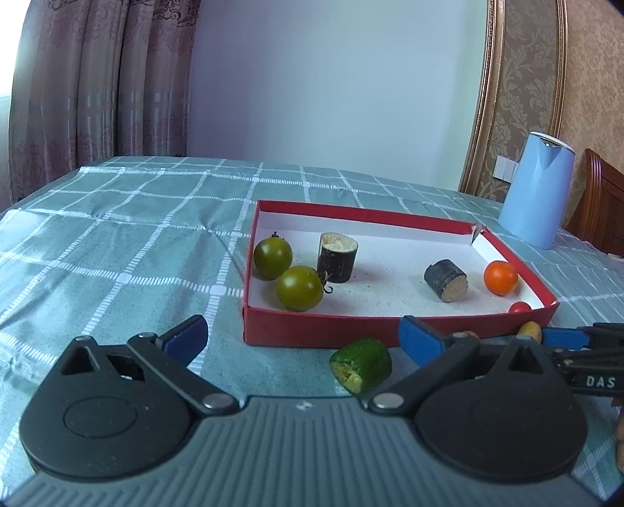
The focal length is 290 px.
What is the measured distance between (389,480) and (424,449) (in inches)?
0.42

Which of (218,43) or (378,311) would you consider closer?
(378,311)

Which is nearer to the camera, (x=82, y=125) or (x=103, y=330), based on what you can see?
(x=103, y=330)

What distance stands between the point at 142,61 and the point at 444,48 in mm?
1140

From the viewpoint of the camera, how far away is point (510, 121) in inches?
33.11

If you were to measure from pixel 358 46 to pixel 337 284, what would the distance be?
1.087 meters

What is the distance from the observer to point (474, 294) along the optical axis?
0.278m

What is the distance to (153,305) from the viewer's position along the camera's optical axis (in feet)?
0.657

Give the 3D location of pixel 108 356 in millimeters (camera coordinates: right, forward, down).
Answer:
(-66, 77, 37)

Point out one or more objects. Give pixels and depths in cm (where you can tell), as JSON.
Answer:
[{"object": "green checked tablecloth", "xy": [117, 242], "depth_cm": 26.7}, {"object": "wooden chair", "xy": [600, 218]}, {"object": "green chunk", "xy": [360, 370], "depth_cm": 15.1}]

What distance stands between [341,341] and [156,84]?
123.9 centimetres

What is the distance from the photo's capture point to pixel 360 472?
40 mm

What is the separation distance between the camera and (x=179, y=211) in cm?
35.4

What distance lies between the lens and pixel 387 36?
2.943ft

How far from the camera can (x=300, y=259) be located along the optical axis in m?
0.291

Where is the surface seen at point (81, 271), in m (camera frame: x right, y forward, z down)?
(-0.210, 0.214, 0.023)

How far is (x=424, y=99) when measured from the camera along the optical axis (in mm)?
978
